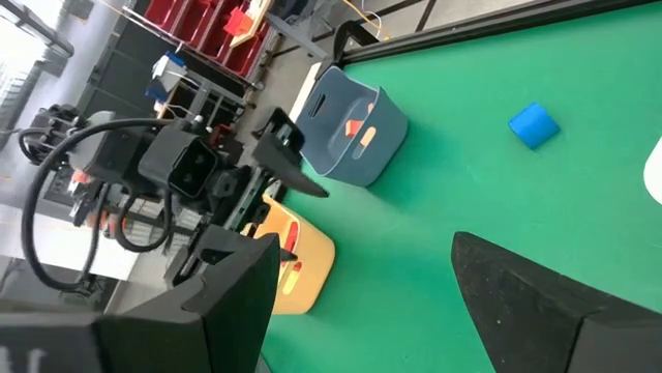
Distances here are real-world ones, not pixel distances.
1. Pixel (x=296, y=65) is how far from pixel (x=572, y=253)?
3.442 meters
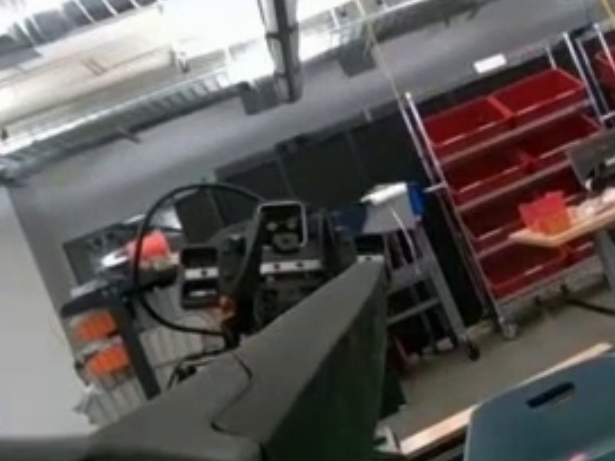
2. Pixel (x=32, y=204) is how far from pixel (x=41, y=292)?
0.539 meters
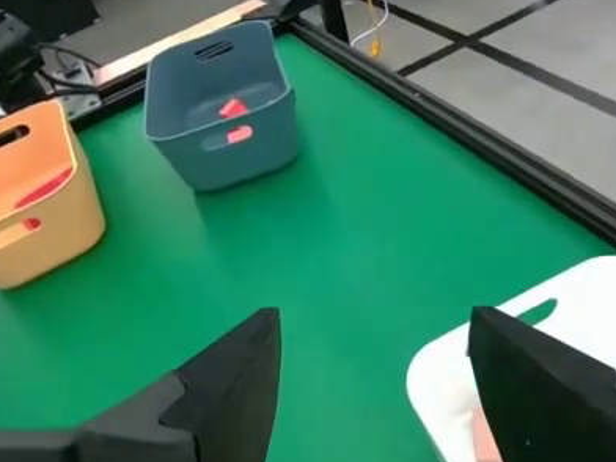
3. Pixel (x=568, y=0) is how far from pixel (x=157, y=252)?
2.413 meters
